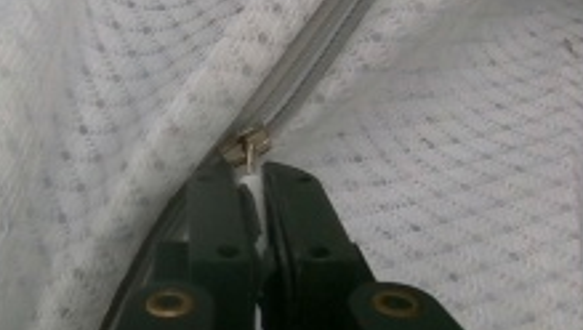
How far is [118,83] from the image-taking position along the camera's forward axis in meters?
0.133

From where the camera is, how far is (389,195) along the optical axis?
158 millimetres

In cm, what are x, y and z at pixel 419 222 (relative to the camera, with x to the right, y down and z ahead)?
(3.2, 1.5, 15.6)

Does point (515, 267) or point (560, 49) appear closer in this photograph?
point (515, 267)

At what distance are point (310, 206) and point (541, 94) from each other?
130 mm

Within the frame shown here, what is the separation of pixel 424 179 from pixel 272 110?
2.40 inches

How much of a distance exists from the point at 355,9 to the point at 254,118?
0.139 ft

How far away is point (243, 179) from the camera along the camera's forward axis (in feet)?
0.349

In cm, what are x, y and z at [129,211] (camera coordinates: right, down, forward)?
(-2.9, 0.8, 10.2)

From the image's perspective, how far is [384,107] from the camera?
171mm

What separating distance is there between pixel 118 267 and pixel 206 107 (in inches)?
1.36

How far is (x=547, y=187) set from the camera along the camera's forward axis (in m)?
0.178

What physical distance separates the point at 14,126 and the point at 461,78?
131mm

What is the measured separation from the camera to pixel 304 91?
0.434 ft

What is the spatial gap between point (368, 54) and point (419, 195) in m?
0.042

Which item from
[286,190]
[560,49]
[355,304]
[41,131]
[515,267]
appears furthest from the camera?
[560,49]

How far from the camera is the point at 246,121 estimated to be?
0.381 ft

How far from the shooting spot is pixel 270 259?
0.087m

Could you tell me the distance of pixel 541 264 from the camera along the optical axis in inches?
6.33

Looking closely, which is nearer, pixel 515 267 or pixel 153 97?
pixel 153 97

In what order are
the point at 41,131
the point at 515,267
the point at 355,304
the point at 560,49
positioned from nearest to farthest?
the point at 355,304, the point at 41,131, the point at 515,267, the point at 560,49

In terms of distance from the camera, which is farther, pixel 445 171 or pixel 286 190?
pixel 445 171

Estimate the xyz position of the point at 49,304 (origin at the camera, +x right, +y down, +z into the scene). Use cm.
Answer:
(-4.4, 2.6, 10.0)
